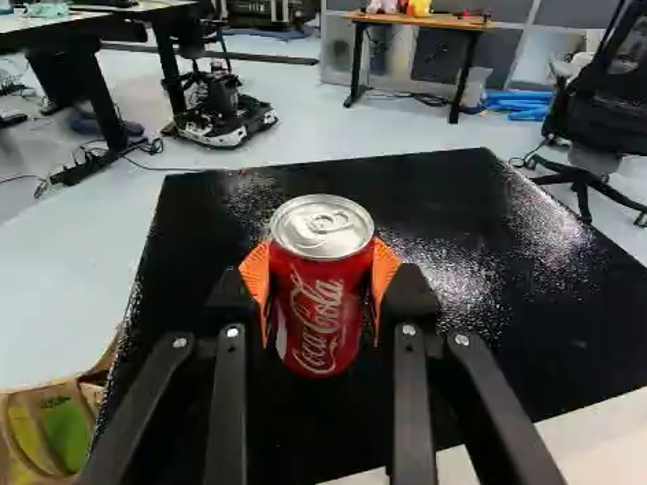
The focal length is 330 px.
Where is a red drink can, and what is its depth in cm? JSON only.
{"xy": [321, 232], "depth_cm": 17.1}
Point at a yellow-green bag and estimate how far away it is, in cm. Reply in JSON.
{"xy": [34, 430], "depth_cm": 70.8}
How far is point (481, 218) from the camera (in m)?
0.366
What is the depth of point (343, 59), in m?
3.157
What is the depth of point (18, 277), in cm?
125.4
